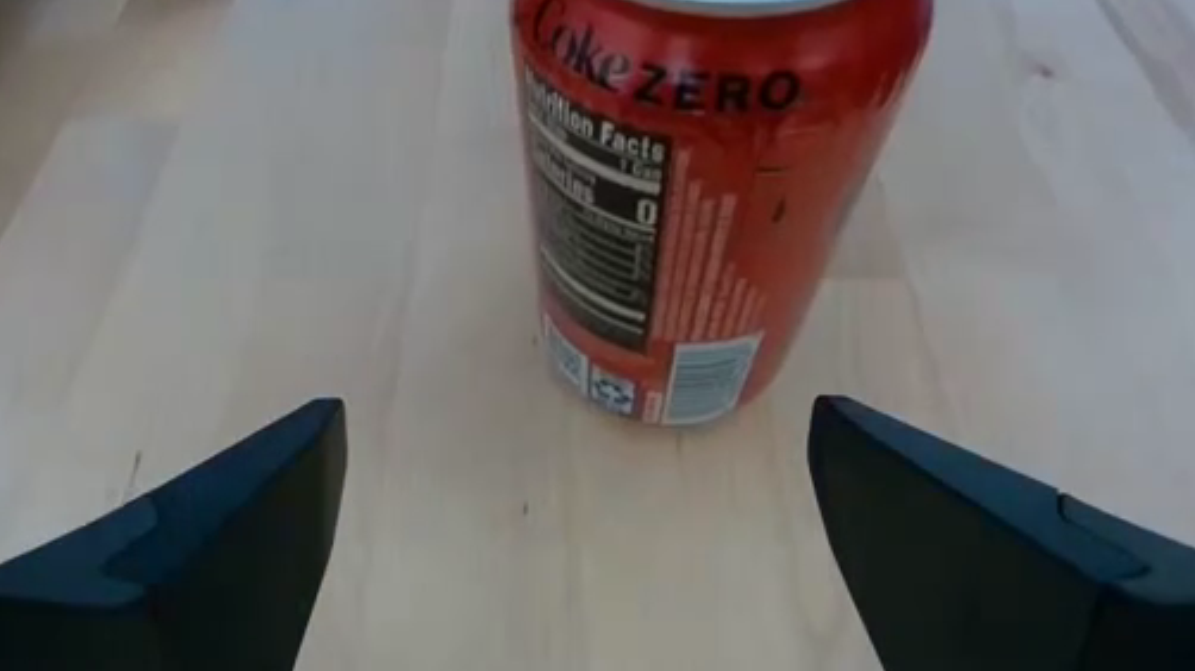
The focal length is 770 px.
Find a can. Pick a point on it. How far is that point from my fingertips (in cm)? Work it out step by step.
Where the fingertips would meet: at (563, 431), depth: about 11.0 cm
Can: at (724, 122), depth: about 10.9 cm
Forward = object depth - fingertip depth = 10.9 - 11.0 = -0.1 cm
Right of the fingertips: about 2.3 cm
Down from the fingertips: about -4.4 cm
Straight-line distance = sqrt(forward^2 + right^2 + down^2) = sqrt((-0.1)^2 + 2.3^2 + (-4.4)^2) = 5.0 cm
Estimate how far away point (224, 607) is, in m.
0.071
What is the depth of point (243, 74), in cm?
29.0
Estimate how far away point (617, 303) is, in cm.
14.8
